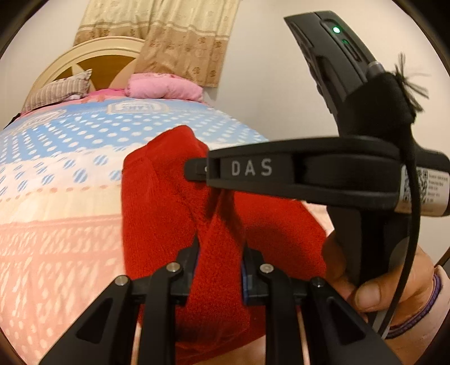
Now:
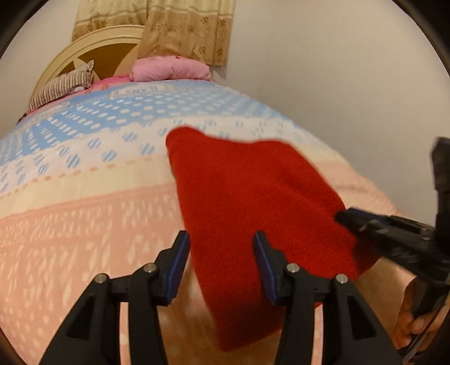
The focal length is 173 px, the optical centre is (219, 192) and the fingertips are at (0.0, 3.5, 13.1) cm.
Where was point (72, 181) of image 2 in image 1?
[82, 197]
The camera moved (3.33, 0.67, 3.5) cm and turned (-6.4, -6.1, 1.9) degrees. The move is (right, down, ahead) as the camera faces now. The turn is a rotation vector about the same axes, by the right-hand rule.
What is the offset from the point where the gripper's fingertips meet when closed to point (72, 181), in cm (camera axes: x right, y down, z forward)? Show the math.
In image 1: (82, 197)
Lens distortion: too large to triangulate
Depth ≈ 19.2 cm
Right of the camera ≈ -22.3 cm
Down from the camera ≈ -1.7 cm
Offset = (right, down, depth) − fingertips = (-22.3, -1.7, 19.2) − (0.0, 3.5, 13.1) = (-22.3, -5.2, 6.1) cm
Between the fingers? no
